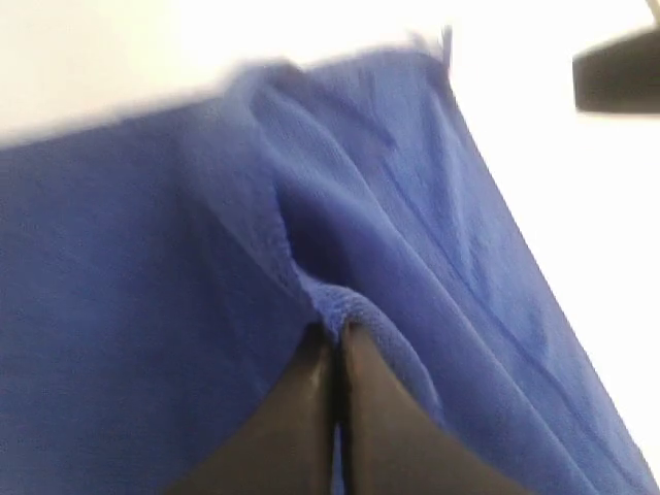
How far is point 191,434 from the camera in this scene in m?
0.17

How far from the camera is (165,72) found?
8.10 inches

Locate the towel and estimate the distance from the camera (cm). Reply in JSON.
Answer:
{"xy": [156, 290], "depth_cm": 17.6}

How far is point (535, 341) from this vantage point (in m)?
0.27

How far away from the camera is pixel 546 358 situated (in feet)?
0.88

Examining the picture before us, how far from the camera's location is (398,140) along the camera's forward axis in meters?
0.26

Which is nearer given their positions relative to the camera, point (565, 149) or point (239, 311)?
point (239, 311)

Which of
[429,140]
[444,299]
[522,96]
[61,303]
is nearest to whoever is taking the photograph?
[61,303]

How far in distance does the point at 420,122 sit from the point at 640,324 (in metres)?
0.20

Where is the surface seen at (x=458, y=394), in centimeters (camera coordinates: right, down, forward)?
(5.4, 7.1, 21.4)

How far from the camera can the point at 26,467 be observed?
146 millimetres

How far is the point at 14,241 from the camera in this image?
6.31 inches

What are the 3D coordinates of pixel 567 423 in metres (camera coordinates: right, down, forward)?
(0.120, 0.100, 0.257)

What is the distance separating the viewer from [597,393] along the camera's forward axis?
28.3 cm

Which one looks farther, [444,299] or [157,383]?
[444,299]

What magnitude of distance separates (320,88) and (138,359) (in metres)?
0.14

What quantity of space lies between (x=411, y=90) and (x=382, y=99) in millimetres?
23

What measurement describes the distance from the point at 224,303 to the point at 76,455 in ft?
0.21
